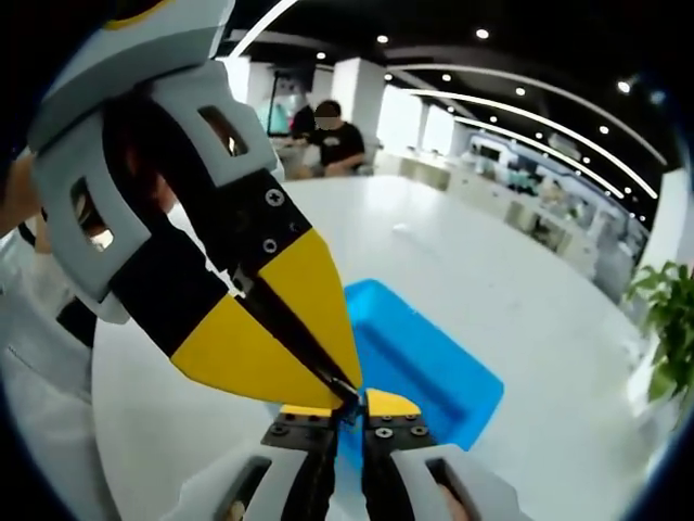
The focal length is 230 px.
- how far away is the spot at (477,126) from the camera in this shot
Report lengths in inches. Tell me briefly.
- The camera is separated from the spot at (477,126) by 153.6 inches.
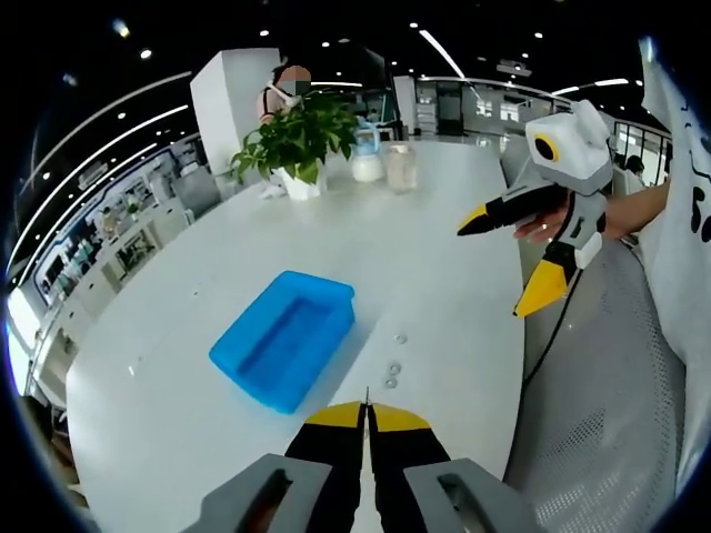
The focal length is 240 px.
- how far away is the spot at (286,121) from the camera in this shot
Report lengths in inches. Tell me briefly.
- The camera is separated from the spot at (286,121) by 19.7 inches.
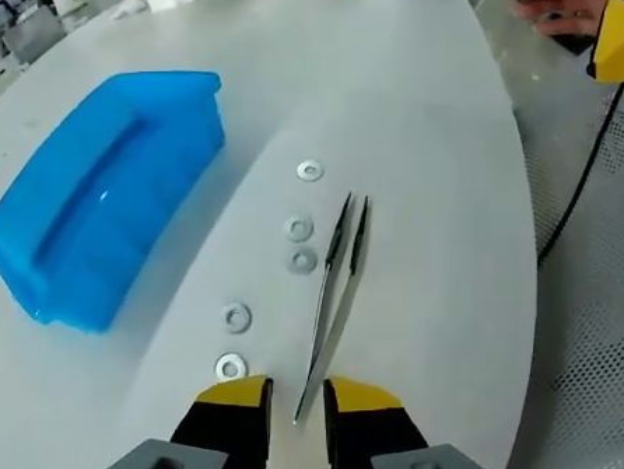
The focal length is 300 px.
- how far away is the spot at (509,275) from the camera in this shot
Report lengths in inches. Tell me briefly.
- The camera is separated from the spot at (509,275) by 5.8 inches.
